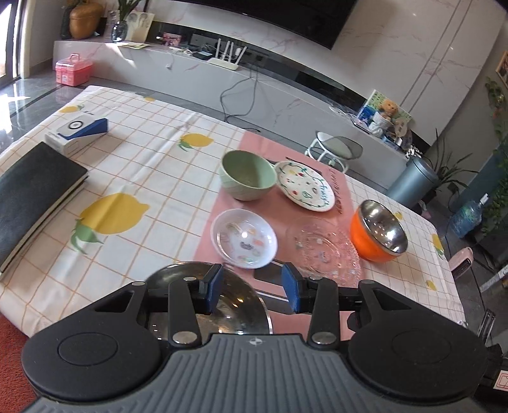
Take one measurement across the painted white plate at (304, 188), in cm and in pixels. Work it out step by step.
Physical span ~ 14.7 cm
Opposite edges: (275, 166), (333, 206)
Apparent span = sqrt((333 - 275)**2 + (206 - 166)**2) = 70 px
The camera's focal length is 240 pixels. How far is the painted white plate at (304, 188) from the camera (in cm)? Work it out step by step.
Distance from the camera = focal length * physical span / apparent span = 240 * 14.7 / 70 = 50.4 cm
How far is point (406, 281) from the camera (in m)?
0.424
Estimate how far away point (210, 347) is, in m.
0.055
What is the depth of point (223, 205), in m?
0.381
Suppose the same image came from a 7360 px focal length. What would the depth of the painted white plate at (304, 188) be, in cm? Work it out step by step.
Distance from the camera = focal length * physical span / apparent span = 7360 * 14.7 / 70 = 1545.6 cm
